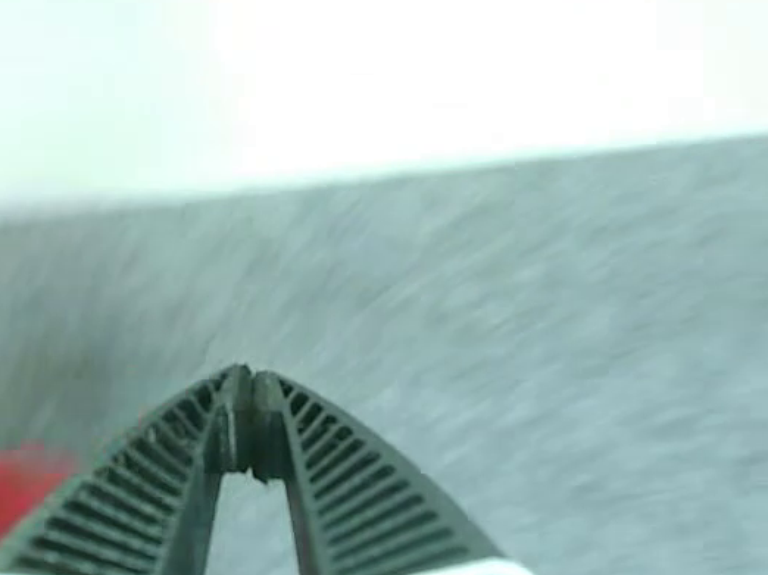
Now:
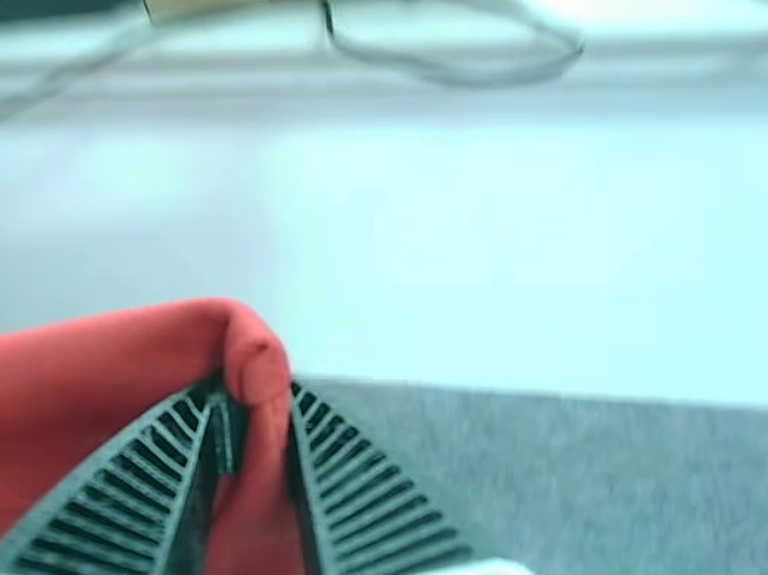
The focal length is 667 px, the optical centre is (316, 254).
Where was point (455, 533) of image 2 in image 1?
on the gripper
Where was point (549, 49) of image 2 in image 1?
out of view
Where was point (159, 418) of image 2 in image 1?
on the gripper
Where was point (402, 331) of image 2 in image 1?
[231, 109]
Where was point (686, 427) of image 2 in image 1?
[606, 179]
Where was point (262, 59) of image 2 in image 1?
out of view
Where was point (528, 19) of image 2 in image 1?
out of view
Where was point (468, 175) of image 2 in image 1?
out of view
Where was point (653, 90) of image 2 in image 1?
out of view
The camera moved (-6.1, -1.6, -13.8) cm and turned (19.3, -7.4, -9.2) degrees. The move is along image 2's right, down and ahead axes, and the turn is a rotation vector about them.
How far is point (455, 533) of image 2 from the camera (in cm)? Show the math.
Match in image 1: it moves with the camera, so can't triangulate
Estimated depth ≈ 8.6 cm
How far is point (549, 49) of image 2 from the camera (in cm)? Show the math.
Match in image 1: out of view, so can't triangulate
Estimated depth ≈ 31.0 cm
